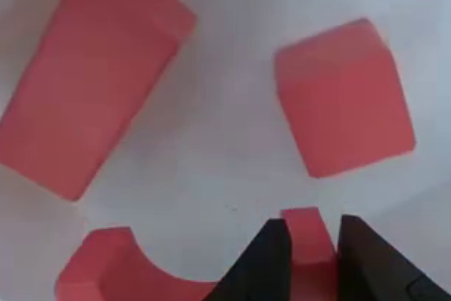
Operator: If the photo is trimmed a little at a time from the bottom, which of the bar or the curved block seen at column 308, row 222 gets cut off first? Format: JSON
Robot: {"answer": "the curved block"}
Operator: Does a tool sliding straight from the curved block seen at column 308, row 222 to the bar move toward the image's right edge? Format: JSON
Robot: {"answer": "no"}
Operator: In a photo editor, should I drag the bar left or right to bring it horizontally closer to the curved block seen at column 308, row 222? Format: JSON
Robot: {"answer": "right"}
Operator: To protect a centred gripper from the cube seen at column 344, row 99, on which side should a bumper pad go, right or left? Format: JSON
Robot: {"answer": "right"}
